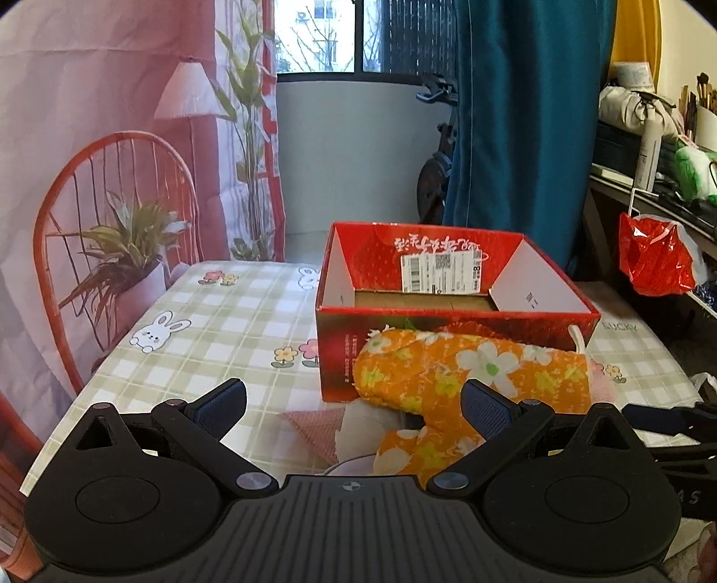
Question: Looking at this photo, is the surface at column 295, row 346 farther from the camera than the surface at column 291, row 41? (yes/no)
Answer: no

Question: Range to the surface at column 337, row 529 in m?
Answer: 0.05

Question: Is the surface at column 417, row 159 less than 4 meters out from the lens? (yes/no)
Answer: yes

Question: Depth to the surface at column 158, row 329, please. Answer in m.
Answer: 0.46

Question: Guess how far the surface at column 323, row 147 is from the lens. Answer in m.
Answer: 1.91

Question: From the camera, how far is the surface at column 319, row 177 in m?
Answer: 2.01

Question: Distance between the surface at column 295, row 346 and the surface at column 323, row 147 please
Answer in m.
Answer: 1.79

